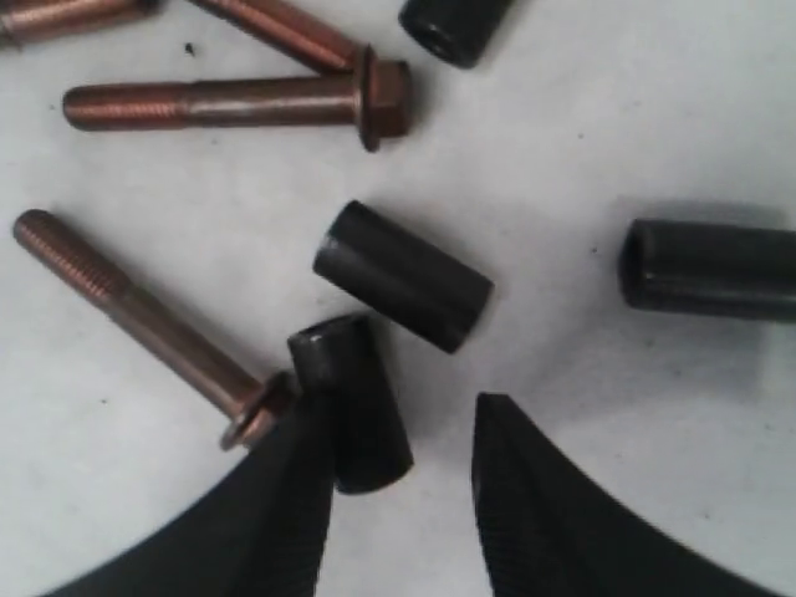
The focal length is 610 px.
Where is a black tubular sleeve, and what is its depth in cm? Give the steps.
Position in the image: (355, 403)
Opposite edges: (324, 321), (377, 489)
Apparent span = √((377 - 324)² + (489 - 321)²) = 176 px
Actual span ≈ 3.5 cm
Depth = focal length · actual span / apparent span = 610 · 3.5 / 176 = 12.1 cm
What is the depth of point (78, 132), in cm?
14.1
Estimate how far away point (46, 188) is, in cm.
14.3
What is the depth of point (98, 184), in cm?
14.2
